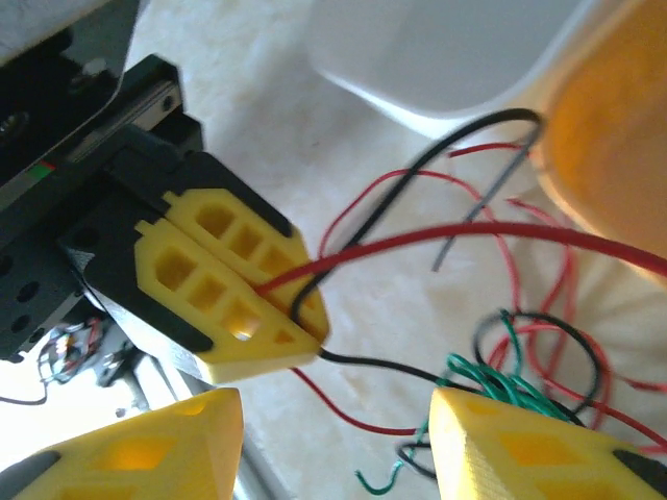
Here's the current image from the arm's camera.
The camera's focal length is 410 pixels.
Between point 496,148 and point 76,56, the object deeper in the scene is point 496,148.
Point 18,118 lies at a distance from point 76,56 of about 1.7 centimeters.
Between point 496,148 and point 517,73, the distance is 4.8 centimeters.
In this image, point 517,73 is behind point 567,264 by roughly 3.4 centimeters.
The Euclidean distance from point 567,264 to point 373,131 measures 15.7 centimeters.
